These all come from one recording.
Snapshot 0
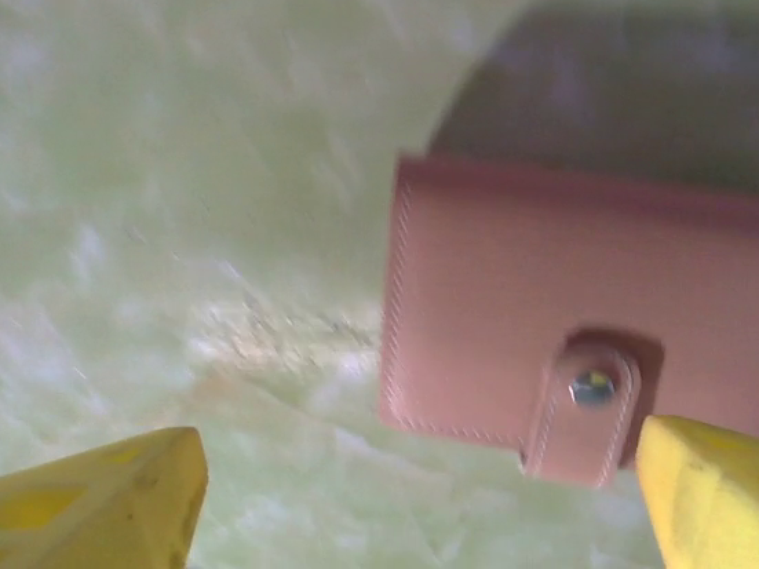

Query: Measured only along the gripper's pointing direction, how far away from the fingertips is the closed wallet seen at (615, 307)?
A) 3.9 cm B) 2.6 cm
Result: A) 3.9 cm
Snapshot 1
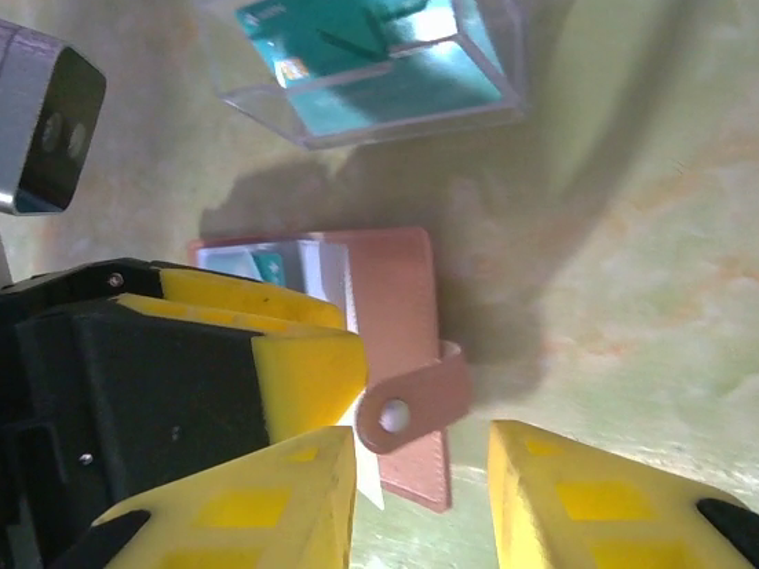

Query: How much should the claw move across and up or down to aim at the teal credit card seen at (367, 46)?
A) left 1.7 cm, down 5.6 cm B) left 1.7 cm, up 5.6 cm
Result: B) left 1.7 cm, up 5.6 cm
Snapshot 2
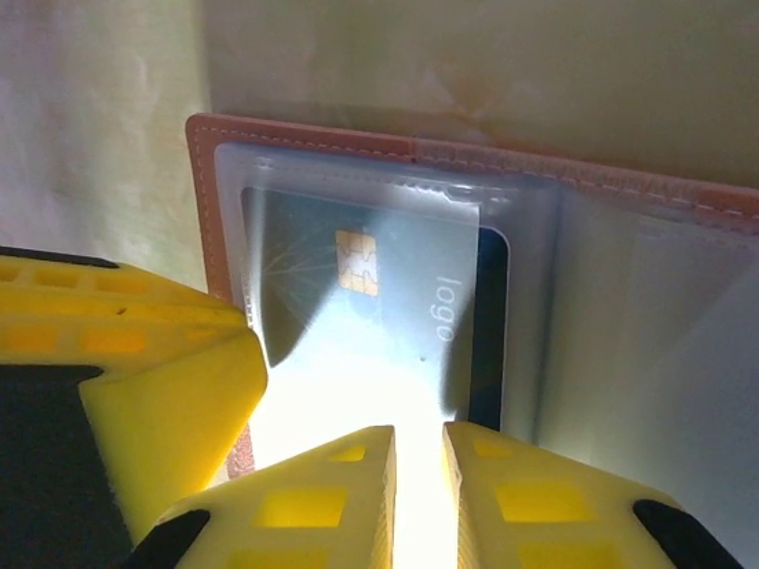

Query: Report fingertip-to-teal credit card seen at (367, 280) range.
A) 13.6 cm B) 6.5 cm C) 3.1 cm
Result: C) 3.1 cm
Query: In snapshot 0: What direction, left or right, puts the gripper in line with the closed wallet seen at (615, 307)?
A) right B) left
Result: A) right
